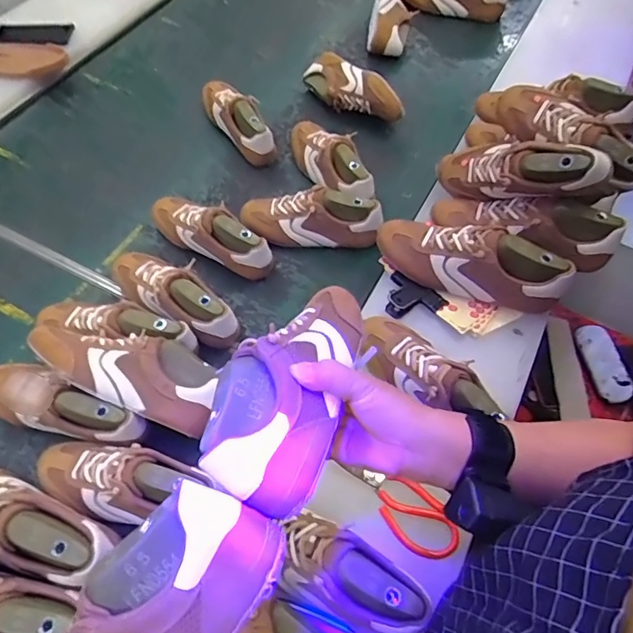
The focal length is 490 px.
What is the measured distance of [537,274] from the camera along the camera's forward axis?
2.175ft

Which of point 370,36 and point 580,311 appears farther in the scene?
point 370,36

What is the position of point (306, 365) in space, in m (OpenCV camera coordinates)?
(-0.008, 0.038, 0.379)

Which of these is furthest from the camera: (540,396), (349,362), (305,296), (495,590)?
(540,396)

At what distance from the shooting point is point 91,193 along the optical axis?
0.954 m

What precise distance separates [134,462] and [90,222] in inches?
21.09

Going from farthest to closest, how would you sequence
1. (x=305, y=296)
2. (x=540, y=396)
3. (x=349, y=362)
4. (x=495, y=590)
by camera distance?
1. (x=540, y=396)
2. (x=305, y=296)
3. (x=349, y=362)
4. (x=495, y=590)

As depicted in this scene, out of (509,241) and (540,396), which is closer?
(509,241)

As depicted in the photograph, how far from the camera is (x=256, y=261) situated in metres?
0.789

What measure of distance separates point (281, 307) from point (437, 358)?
297 millimetres

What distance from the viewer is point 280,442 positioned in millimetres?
336

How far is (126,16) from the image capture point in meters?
1.339

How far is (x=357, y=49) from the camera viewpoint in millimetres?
1149

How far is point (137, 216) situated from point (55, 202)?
6.63 inches

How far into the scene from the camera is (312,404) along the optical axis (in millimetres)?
367

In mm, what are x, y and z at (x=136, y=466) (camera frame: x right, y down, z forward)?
(-210, 174, 569)

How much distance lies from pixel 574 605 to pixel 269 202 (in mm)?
741

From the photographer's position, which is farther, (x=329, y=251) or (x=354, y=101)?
(x=354, y=101)

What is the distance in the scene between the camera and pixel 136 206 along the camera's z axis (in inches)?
36.85

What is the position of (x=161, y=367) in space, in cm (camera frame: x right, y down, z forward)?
(-20.1, 6.7, 63.5)

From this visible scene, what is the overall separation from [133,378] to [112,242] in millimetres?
368

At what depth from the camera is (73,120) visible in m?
1.056

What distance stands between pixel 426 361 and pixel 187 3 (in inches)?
49.25
